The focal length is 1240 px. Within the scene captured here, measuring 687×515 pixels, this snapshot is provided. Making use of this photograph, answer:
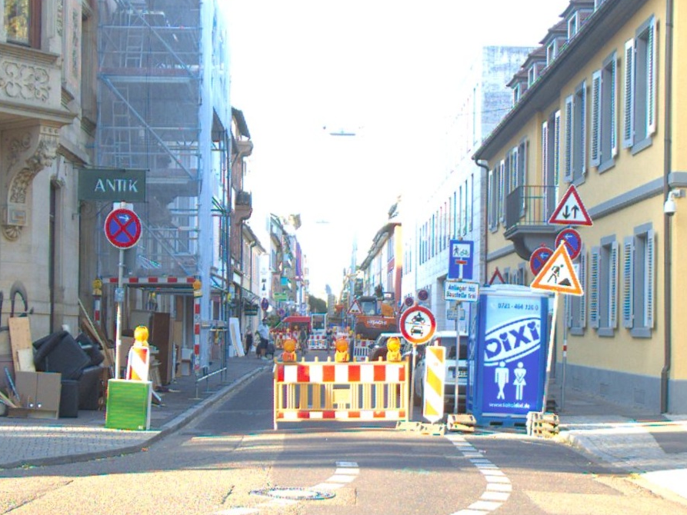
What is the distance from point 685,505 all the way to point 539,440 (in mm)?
7082

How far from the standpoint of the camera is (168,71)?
85.2ft

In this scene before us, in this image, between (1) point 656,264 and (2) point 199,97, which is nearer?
(1) point 656,264

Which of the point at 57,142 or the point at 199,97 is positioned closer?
the point at 57,142

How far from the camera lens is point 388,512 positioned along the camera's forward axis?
10665 millimetres

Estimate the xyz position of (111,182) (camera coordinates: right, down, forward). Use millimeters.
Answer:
(-4469, -1379, 23989)

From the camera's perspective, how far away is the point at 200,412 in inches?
916

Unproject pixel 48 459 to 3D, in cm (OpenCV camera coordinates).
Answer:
(-339, 220, 1408)

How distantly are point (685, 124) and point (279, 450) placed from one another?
34.2 feet

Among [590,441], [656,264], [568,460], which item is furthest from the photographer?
[656,264]

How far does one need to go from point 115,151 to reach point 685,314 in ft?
38.9

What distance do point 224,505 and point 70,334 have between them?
13071 millimetres

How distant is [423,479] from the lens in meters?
13.3

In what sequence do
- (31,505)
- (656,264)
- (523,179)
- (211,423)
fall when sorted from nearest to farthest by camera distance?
(31,505)
(211,423)
(656,264)
(523,179)

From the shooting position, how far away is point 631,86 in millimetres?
25511

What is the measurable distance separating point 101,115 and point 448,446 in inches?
480

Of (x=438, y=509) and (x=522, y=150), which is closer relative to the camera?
(x=438, y=509)

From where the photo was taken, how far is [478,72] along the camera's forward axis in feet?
171

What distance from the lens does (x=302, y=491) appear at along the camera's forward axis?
38.8 feet

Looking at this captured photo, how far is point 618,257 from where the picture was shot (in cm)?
2656

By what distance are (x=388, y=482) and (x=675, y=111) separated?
12.2m

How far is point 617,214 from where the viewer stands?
27.1m

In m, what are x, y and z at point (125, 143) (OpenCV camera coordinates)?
(-4.54, -2.25, 25.88)
